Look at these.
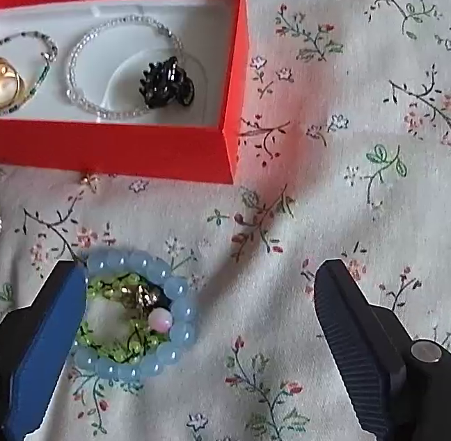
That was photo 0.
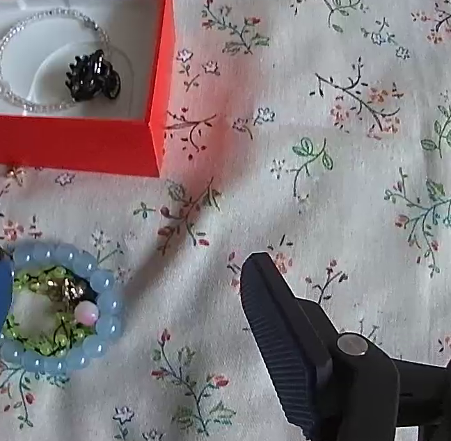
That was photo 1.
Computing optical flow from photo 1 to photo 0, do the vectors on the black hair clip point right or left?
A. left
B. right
B. right
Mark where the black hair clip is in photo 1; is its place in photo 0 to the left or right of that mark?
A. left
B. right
B. right
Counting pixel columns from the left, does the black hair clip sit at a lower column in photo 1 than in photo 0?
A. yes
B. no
A. yes
